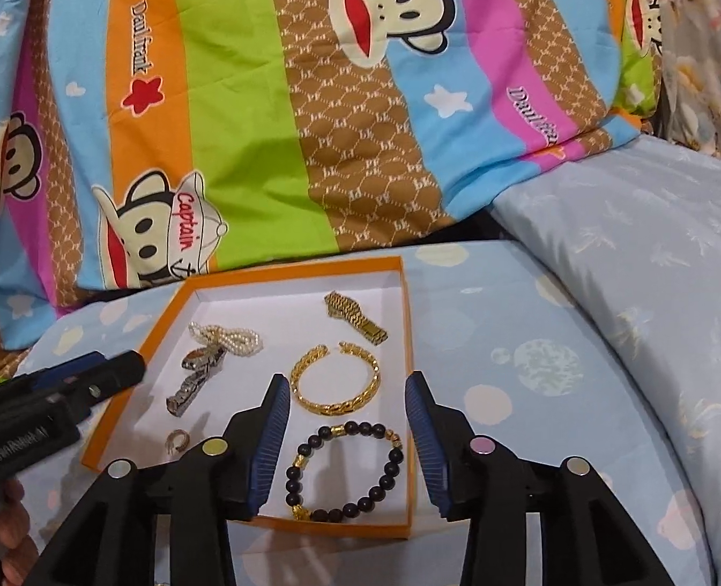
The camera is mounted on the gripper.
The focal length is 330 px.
What depth does the camera see the point at x=127, y=231 at? No need to be exact. Don't use digits.
Thirty-six centimetres

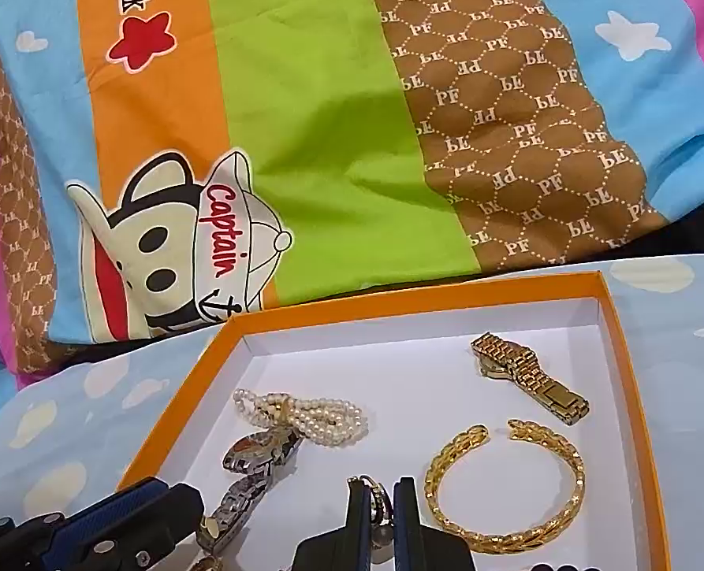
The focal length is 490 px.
What depth does the camera see the point at x=609, y=120 at? No need to be exact. Don't use digits.
Thirty-one centimetres

